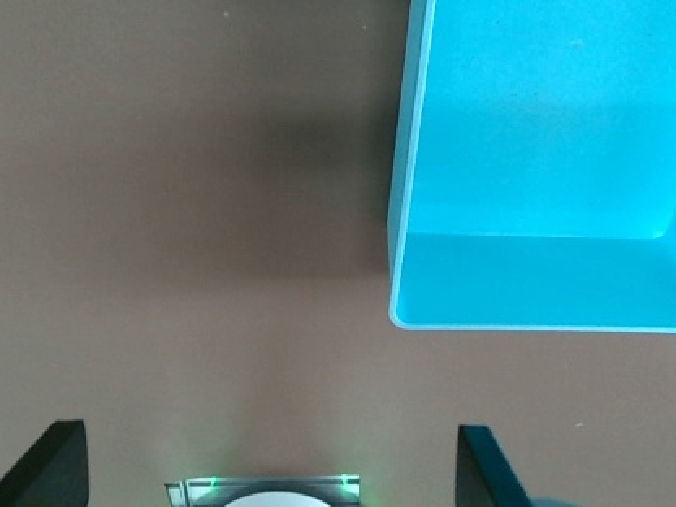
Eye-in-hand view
- Can you tell me whether the spot at pixel (x=298, y=405) or the spot at pixel (x=567, y=30) is closer to the camera?
a: the spot at pixel (x=298, y=405)
b: the spot at pixel (x=567, y=30)
- b
- Say the depth of the spot at pixel (x=506, y=504).
a: 6.9 centimetres
b: 11.9 centimetres
c: 20.5 centimetres
- b
- Between the spot at pixel (x=668, y=314) and the spot at pixel (x=567, y=30), how far is it?
a: 31.8 centimetres
b: 12.7 centimetres
c: 20.1 centimetres
d: 50.2 centimetres
- c
